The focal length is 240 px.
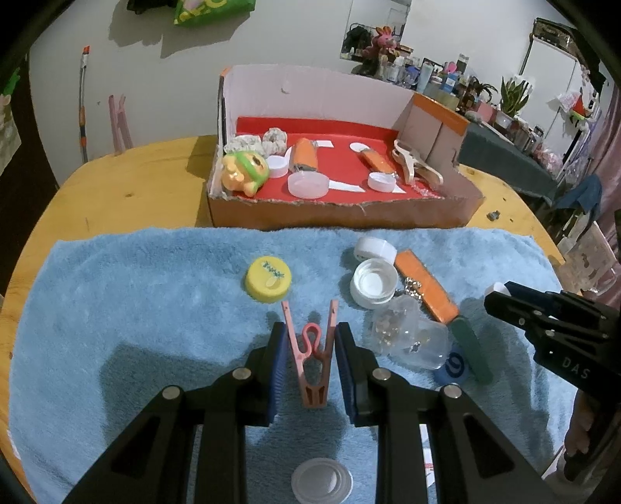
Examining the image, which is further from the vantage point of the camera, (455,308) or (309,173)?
(309,173)

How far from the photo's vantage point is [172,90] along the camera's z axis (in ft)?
2.260

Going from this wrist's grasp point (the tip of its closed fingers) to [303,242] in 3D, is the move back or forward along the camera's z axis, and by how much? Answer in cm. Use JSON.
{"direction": "forward", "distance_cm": 4.2}

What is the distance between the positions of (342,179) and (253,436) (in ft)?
0.798

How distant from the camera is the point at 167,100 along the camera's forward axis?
0.718 metres

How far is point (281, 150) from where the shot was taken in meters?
0.239

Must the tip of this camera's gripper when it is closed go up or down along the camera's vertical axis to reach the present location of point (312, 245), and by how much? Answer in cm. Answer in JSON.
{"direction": "up", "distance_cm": 5.1}

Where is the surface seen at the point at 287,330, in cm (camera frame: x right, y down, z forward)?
(-1.2, 3.3, 12.1)

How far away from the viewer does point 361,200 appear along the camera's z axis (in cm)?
21.8

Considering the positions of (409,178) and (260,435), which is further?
(409,178)

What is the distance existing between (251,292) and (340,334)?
67mm

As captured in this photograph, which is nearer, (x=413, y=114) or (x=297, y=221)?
(x=297, y=221)

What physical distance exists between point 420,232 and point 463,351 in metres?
0.116

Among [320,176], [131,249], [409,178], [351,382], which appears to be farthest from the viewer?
[409,178]

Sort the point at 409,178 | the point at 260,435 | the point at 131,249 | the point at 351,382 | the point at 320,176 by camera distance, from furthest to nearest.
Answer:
the point at 409,178 → the point at 320,176 → the point at 131,249 → the point at 260,435 → the point at 351,382

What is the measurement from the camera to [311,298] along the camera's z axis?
6.13 inches

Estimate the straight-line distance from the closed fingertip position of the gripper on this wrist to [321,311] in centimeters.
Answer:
2.3

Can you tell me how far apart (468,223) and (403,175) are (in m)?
0.106

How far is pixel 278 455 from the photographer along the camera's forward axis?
0.316ft

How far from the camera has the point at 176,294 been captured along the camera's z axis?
14.3 cm

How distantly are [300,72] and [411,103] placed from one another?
0.566 ft

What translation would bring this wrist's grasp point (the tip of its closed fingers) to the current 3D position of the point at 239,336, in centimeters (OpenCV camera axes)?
(-4.2, 0.6, 0.3)

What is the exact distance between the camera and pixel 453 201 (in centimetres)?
18.1

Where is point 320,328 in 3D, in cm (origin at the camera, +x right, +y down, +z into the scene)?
(0.5, 3.4, 13.0)

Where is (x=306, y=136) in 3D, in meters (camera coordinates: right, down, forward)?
(-0.006, -0.183, 0.295)

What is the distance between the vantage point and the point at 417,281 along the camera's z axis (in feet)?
0.518

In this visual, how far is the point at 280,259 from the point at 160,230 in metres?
0.099
